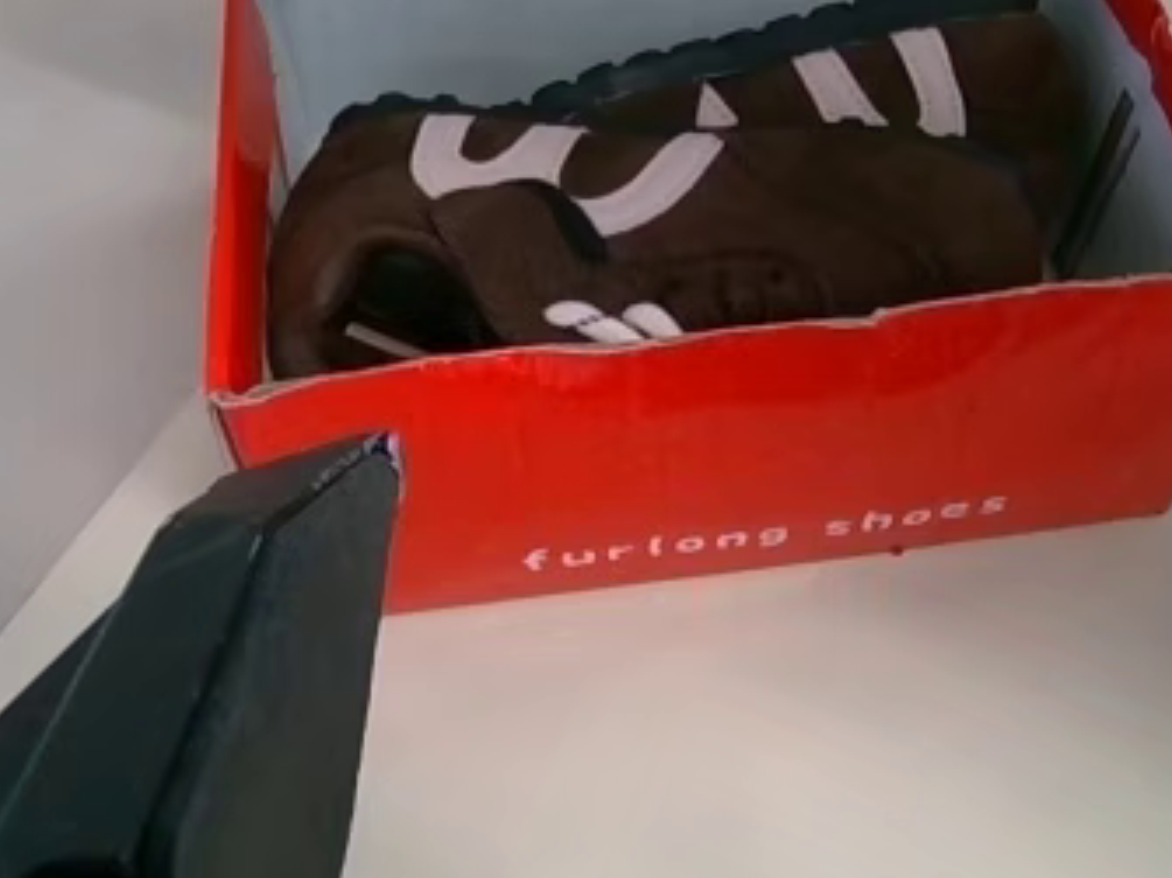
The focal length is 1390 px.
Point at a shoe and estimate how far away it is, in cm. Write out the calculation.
Position in the image: (439, 229)
Opposite edges: (275, 251), (1020, 179)
Span in pixels = sqrt((1020 - 275)^2 + (251 - 179)^2) = 748 px
True span ≈ 15.6 cm
Depth = focal length * true span / span in pixels = 1390 * 15.6 / 748 = 29.0 cm
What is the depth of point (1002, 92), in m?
0.310
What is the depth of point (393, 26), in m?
0.341
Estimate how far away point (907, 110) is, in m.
0.307
